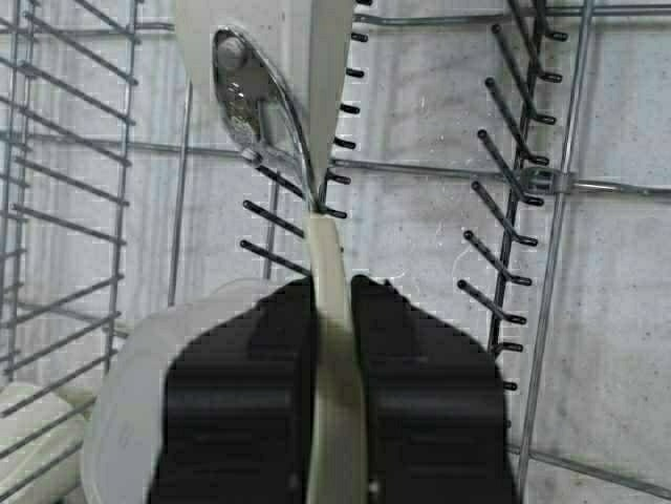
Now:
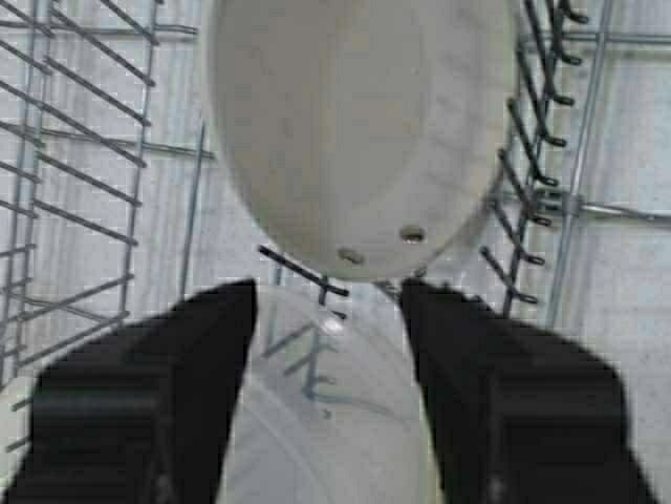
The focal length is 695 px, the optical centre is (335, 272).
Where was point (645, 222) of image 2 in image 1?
[639, 196]
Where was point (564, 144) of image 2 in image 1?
[553, 121]
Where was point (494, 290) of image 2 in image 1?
[487, 273]
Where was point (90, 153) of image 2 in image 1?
[75, 155]
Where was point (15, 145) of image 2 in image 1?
[3, 153]
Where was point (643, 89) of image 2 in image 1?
[631, 61]
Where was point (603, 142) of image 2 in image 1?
[593, 117]
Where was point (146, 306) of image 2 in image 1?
[137, 305]
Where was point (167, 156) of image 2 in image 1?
[152, 155]
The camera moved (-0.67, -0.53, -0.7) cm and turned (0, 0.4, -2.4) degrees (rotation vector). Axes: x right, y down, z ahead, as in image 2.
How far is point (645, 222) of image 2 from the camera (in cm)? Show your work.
Same point in image 1: (639, 196)
Lens distortion: small
With the camera's turn undone = (639, 196) rotated by (0, -0.4, 2.4) degrees = (636, 209)
Disparity in y = 209 - 222 = -13 px
Pixels from centre = 209 - 272 = -63 px
Depth = (focal length · move down - pixels from centre · move ahead) / disparity = (695 · (-0.53) - (-63) · (-0.7)) / (-13) = (-368.35 - 44.1) / (-13) = -412.45 / (-13) = 31.7 cm
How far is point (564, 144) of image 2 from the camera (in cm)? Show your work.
Same point in image 1: (553, 121)
Lens distortion: small
With the camera's turn undone = (553, 121) rotated by (0, -0.4, 2.4) degrees = (554, 130)
Disparity in y = 130 - 144 = -14 px
Pixels from centre = 130 - 272 = -142 px
Depth = (focal length · move down - pixels from centre · move ahead) / disparity = (695 · (-0.53) - (-142) · (-0.7)) / (-14) = (-368.35 - 99.4) / (-14) = -467.75 / (-14) = 33.4 cm
